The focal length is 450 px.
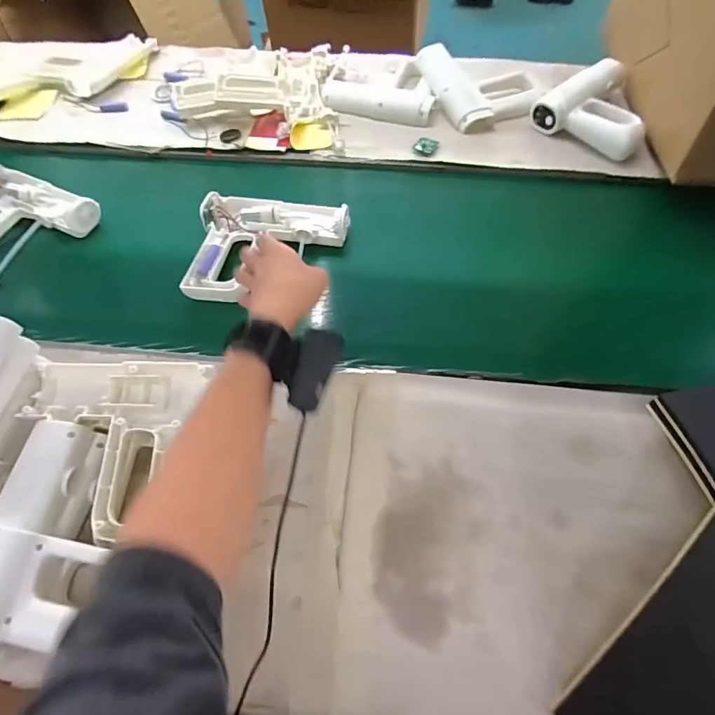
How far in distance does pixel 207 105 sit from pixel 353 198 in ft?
1.011

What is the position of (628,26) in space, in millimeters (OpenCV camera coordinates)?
(476, -582, 783)

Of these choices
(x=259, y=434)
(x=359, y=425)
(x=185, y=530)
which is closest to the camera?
(x=185, y=530)

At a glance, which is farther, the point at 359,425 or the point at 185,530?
the point at 359,425

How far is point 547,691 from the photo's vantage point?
38.7 cm

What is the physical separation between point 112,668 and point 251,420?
0.173 metres

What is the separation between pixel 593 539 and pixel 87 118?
41.18 inches

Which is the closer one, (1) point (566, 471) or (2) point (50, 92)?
(1) point (566, 471)

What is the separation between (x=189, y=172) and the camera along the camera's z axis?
75.9 centimetres

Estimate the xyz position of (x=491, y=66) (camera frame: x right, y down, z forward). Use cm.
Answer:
(25.6, -55.4, 84.9)

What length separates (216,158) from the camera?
2.526 ft

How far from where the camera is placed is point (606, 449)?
49.0cm

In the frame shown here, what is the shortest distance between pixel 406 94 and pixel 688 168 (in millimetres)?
472

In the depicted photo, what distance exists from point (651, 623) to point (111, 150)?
1040 millimetres

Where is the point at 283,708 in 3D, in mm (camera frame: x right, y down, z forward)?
(-63, 300, 381)

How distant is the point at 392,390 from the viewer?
51.9 cm

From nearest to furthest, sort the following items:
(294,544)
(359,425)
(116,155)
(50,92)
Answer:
(294,544), (359,425), (116,155), (50,92)

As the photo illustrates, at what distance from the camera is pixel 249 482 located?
1.164 ft

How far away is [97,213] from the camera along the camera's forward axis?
688 mm

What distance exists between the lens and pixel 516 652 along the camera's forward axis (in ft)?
1.317

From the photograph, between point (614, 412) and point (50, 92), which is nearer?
point (614, 412)

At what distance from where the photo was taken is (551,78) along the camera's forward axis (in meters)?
0.845

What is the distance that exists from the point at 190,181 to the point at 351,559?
2.137 feet
